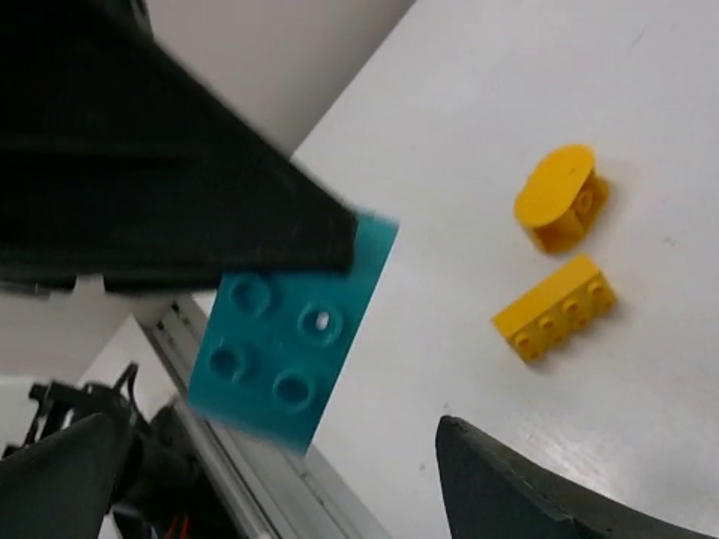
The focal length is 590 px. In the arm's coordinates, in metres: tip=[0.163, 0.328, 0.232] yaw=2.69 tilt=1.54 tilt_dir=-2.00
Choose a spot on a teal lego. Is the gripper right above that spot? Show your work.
Teal lego: pixel (278, 338)
Going straight down, the gripper lands at: (273, 431)
Error right in the picture ≈ 0.018 m
Error up in the picture ≈ 0.009 m
Picture right, in the arm's axes = (cos(yaw), sin(yaw)) = (cos(2.69), sin(2.69)) = (-0.900, 0.436)
Picture up, in the arm's axes = (-sin(yaw), cos(yaw)) = (-0.436, -0.900)
Move = error right * picture right + error up * picture up = 0.018 * (-0.900, 0.436) + 0.009 * (-0.436, -0.900) = (-0.020, 0.000) m
Target = tip + move = (0.163, 0.328) + (-0.020, 0.000) = (0.143, 0.328) m
Distance to move = sqrt((-0.020)^2 + 0.000^2) = 0.02000 m
Lined up (within 0.02 m)? 0.02000 >= 0.02, so no
